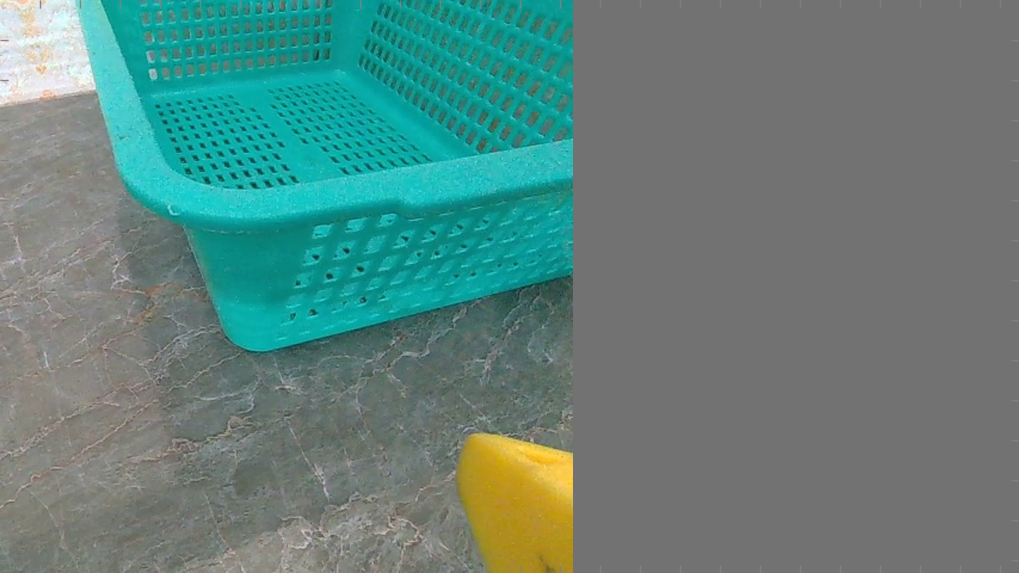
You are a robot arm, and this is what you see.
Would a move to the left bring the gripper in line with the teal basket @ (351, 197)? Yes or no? no
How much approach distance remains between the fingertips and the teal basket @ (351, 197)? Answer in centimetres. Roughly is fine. roughly 4 centimeters
